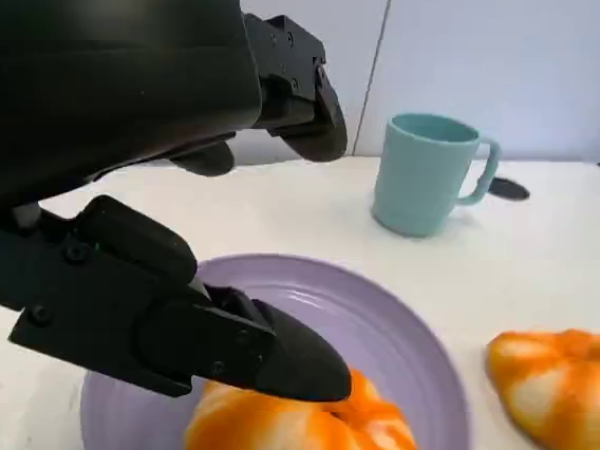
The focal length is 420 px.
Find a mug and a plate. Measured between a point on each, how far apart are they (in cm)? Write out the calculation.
Mug: pixel (429, 149), depth ~ 35.5 cm
Plate: pixel (133, 427), depth ~ 21.3 cm
Difference in the image plane ~ 26.8 cm
Depth difference = 35.5 - 21.3 = 14.2 cm
Total distance = sqrt(difference in the image plane**2 + depth difference**2) = sqrt(26.8**2 + 14.2**2) = 30.3 cm
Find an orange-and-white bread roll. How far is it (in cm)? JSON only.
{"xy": [544, 374], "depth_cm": 23.3}
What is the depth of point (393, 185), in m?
0.39
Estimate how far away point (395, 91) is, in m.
0.52
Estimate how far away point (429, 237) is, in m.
0.42
